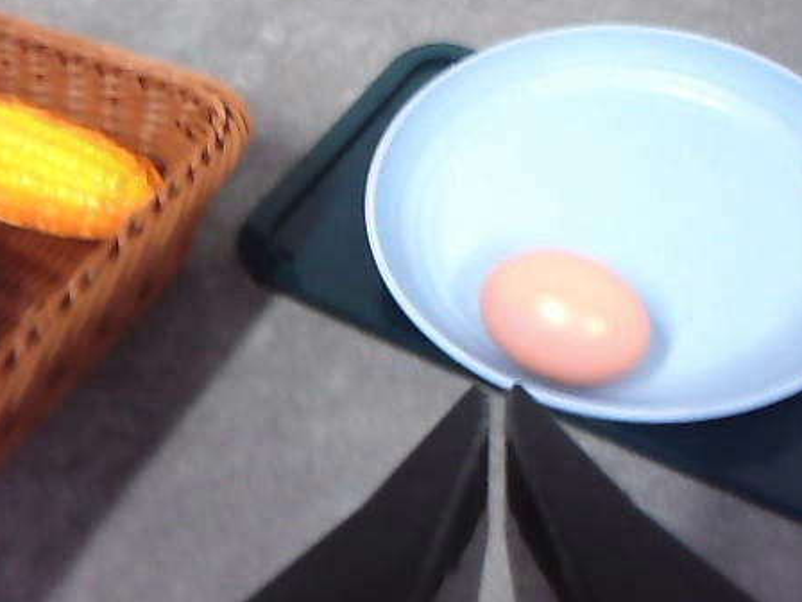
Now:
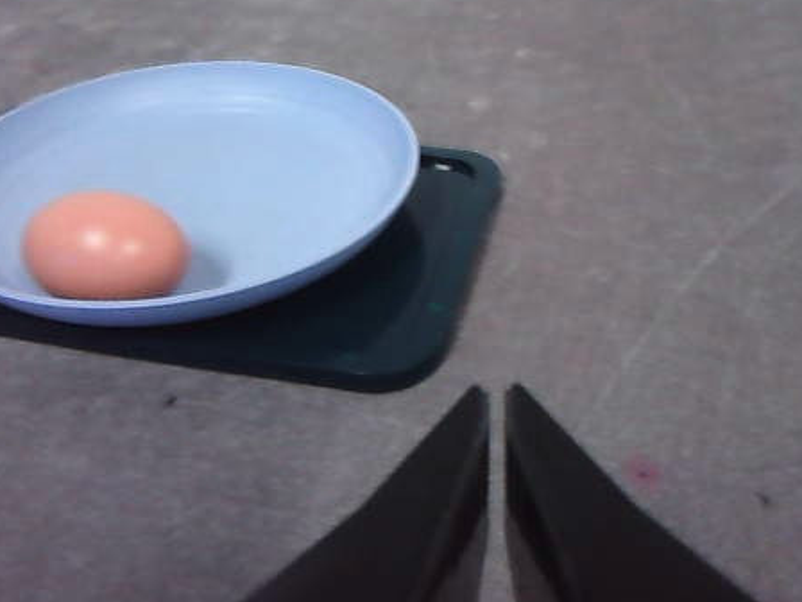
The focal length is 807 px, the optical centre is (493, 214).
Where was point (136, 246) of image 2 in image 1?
[601, 330]
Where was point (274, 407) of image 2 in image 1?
[737, 536]
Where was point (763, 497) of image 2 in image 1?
out of view
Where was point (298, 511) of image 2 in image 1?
out of view
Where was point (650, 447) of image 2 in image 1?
out of view
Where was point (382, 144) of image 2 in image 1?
out of view
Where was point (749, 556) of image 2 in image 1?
out of view
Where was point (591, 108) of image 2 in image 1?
out of view
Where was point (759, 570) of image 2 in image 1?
out of view
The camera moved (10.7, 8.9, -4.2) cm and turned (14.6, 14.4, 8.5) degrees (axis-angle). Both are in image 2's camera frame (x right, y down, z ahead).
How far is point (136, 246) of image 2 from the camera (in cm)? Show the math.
In image 1: (601, 330)
Lens distortion: small
Without the rotation = (601, 330) rotated by (-14.6, -14.4, -8.5) degrees = (430, 549)
Shift in y = 549 - 246 = 303 px
Pixels from centre = 549 - 214 = 335 px
Depth = (focal length * move down - pixels from centre * move ahead) / shift = (807 * 8.9 - 335 * (-4.2)) / 303 = (7182.3 - (-1407)) / 303 = 8589.3 / 303 = 28.3 cm
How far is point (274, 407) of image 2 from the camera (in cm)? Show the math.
In image 1: (737, 536)
Lens distortion: small
Without the rotation = (737, 536) rotated by (-14.6, -14.4, -8.5) degrees = (610, 750)
Shift in y = 750 - 407 = 343 px
Pixels from centre = 750 - 214 = 536 px
Depth = (focal length * move down - pixels from centre * move ahead) / shift = (807 * 8.9 - 536 * (-4.2)) / 343 = (7182.3 - (-2251.2)) / 343 = 9433.5 / 343 = 27.5 cm
